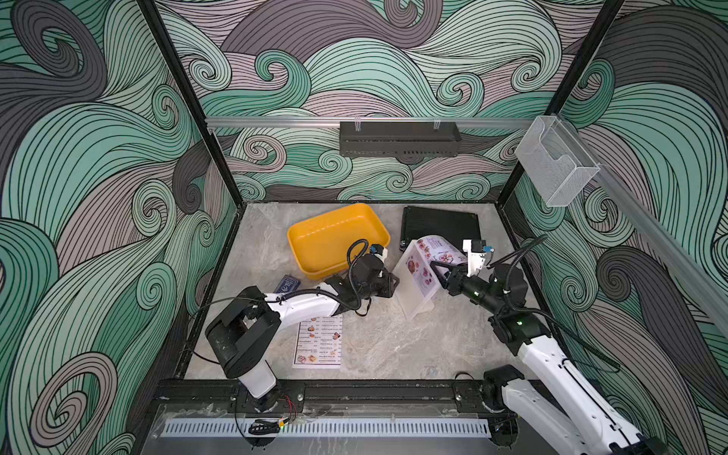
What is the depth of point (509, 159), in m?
1.114
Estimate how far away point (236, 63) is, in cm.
83.3
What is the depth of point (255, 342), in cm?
43.9
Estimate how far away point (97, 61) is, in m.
0.596
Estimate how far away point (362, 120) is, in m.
0.961
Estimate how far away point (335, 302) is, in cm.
59.8
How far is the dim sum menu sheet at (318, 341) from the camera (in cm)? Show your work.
Edge pixels: (295, 341), (342, 341)
Actual size ≈ 14.4 cm
Apparent size = 342 - 295 = 47 px
Focal length ≈ 280 px
Depth = focal length * actual size / apparent size = 280 * 14.4 / 47 = 85.8 cm
